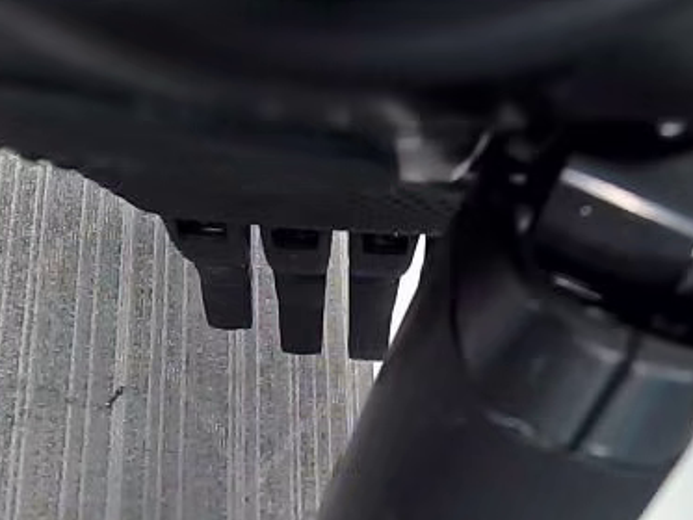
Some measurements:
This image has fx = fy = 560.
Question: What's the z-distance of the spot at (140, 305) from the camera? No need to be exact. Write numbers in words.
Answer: Six hundred forty millimetres

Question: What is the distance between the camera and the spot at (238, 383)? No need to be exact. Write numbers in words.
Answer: Six hundred thirty millimetres

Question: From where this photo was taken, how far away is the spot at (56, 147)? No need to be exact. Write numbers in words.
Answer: Sixty-five millimetres

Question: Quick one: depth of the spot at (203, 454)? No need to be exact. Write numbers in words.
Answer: Five hundred ninety millimetres

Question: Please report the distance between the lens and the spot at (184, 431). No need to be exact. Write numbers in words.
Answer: Five hundred ninety-six millimetres

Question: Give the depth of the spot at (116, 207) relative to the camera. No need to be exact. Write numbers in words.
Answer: Six hundred eighty-two millimetres

